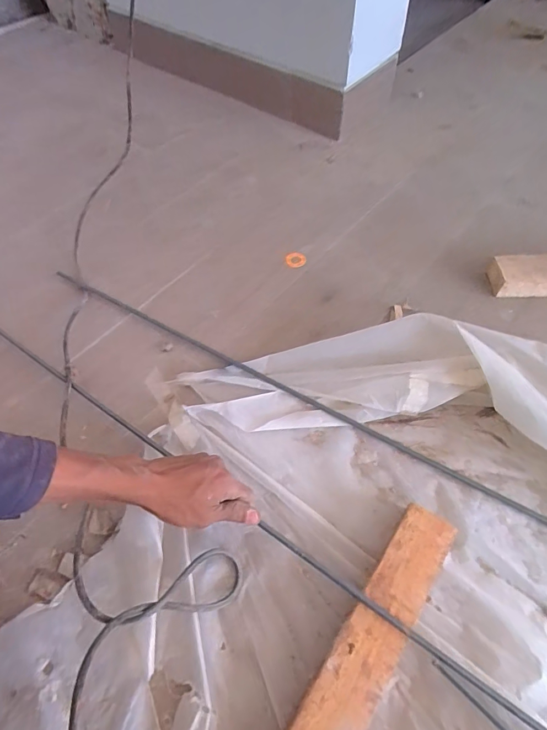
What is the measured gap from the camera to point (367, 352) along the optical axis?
546 mm

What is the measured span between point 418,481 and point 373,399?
108 mm

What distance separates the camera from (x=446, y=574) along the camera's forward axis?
0.436m

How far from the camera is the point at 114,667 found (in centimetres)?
38.9

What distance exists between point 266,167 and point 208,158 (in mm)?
120

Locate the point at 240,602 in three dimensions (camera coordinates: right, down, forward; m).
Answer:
(-0.034, 0.240, 0.426)

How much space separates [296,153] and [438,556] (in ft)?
2.635

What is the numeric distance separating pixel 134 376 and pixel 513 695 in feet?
1.718

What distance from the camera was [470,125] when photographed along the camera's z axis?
36.51 inches

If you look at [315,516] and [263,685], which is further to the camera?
[315,516]

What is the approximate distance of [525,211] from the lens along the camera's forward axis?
0.770 meters

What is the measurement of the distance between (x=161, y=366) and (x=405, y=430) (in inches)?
13.20

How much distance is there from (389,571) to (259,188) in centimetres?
68.9

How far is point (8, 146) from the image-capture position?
982 millimetres

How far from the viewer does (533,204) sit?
2.554 feet

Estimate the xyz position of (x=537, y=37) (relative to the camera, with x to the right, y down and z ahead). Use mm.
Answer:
(749, -928, 1192)

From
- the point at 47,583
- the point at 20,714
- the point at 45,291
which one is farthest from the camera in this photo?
the point at 45,291

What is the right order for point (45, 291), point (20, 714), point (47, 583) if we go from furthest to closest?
point (45, 291) > point (47, 583) > point (20, 714)

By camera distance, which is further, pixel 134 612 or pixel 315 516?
pixel 315 516

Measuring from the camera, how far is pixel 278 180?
0.821 m

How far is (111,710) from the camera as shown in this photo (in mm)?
378

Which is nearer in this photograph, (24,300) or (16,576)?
(16,576)

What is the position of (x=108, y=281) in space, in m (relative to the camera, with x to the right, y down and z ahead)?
(-0.261, -0.132, 0.666)
